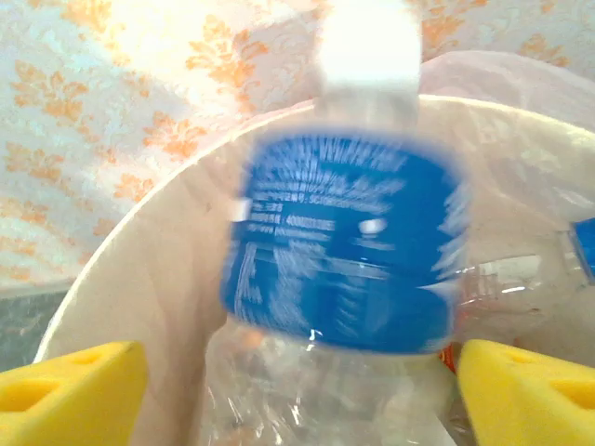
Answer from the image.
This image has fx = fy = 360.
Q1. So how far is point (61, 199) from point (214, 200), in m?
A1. 0.28 meters

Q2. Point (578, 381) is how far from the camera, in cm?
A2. 7 centimeters

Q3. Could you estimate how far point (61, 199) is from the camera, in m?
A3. 0.38 meters

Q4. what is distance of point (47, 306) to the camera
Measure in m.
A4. 0.52 meters

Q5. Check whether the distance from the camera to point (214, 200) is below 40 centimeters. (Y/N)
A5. Y

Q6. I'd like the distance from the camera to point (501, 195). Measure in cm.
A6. 19 centimeters

